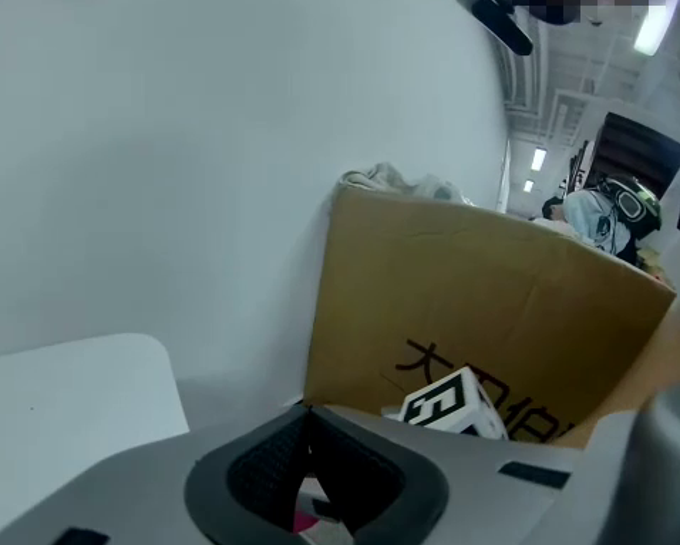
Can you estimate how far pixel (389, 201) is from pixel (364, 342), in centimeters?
Close to 23.9cm.
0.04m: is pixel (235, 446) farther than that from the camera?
yes
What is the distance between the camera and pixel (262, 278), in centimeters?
34.5cm, roughly.
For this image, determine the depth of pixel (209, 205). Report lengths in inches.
I'd estimate 9.9in.
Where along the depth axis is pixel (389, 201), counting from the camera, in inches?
12.7in or so.
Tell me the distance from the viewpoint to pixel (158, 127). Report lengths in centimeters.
That's 17.3cm.
